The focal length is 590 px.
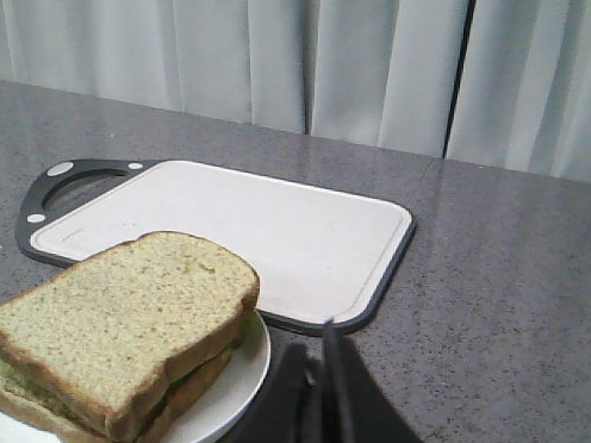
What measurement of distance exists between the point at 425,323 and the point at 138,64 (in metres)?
0.639

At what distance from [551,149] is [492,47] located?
15.0 centimetres

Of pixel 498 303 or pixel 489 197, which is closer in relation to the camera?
pixel 498 303

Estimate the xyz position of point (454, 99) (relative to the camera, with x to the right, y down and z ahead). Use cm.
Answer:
(20.3, -15.6, 74.9)

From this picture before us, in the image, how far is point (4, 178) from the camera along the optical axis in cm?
64.3

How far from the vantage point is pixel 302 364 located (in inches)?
3.96

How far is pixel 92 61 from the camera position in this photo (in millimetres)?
920

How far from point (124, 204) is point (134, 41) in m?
0.386

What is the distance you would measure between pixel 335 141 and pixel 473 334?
0.436 meters

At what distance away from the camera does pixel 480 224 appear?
23.63 inches

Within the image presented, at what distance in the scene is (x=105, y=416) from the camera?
0.942 feet

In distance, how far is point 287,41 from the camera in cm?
78.3

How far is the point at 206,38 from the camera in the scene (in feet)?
2.707

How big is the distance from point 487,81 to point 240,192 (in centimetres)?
33.8

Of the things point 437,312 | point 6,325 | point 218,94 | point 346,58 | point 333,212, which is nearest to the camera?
point 6,325

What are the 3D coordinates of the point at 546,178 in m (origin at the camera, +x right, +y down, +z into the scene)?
(0.312, -0.054, 0.728)

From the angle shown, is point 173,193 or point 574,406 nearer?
point 574,406

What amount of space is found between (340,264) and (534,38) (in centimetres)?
39.2

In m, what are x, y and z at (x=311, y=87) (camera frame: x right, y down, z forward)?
(0.022, -0.185, 0.813)

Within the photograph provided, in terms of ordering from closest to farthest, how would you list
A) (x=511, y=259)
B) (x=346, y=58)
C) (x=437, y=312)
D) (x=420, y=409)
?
(x=420, y=409)
(x=437, y=312)
(x=511, y=259)
(x=346, y=58)

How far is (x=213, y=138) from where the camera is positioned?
793mm

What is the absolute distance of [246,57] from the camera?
818 mm

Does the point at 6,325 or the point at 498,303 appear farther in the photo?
the point at 498,303
